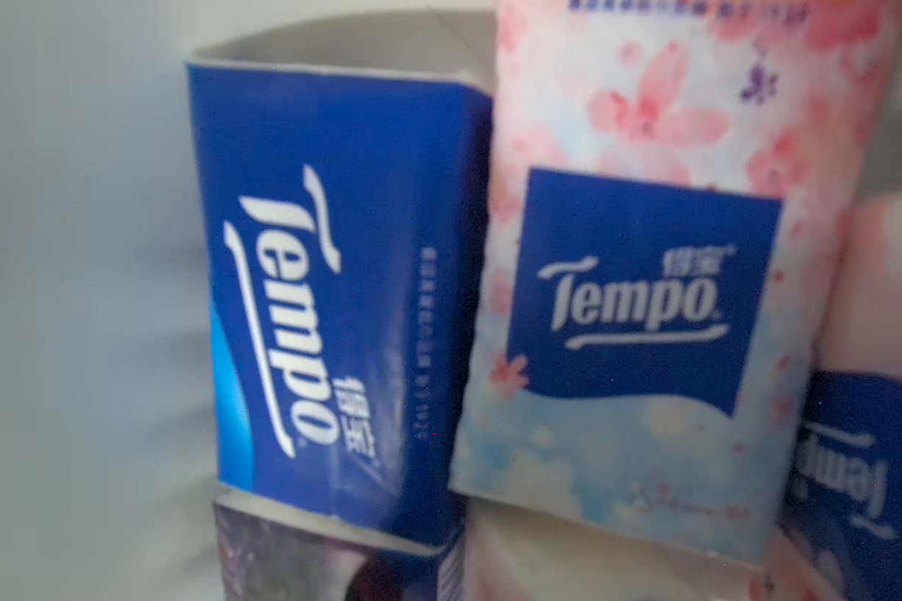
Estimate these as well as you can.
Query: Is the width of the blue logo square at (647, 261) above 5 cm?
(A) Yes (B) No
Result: B
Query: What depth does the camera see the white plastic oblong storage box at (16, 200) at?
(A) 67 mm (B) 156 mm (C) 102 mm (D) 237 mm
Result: A
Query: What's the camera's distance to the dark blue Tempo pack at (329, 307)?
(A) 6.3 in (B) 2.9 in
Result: B
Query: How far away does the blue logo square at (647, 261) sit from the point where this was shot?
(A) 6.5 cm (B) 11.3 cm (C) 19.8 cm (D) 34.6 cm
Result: A
